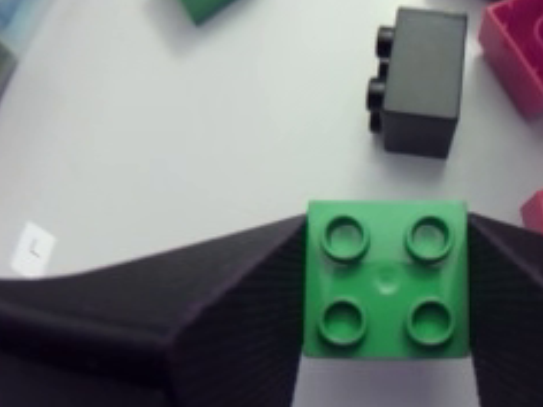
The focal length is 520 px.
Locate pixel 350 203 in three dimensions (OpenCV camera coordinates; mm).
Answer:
(15, 0, 101)

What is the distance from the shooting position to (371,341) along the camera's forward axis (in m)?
0.096

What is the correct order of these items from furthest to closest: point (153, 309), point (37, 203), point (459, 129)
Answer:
1. point (37, 203)
2. point (459, 129)
3. point (153, 309)

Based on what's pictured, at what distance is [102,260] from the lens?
163 mm

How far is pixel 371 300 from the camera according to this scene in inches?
3.79

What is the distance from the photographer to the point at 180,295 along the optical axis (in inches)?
2.17

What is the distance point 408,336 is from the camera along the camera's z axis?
9.3cm

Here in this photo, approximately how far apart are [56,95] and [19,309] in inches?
6.21

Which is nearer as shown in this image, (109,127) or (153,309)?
(153,309)

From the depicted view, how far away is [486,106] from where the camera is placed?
0.481 ft

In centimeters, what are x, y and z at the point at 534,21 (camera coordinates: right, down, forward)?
(7.9, -5.3, 13.5)

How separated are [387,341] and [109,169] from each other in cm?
11.2

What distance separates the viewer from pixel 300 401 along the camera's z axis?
0.141m

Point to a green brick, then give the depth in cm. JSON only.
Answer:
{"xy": [389, 277], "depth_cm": 9.6}

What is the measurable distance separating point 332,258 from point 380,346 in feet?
0.063

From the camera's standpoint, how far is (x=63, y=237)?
16.8 centimetres

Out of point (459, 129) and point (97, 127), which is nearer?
point (459, 129)
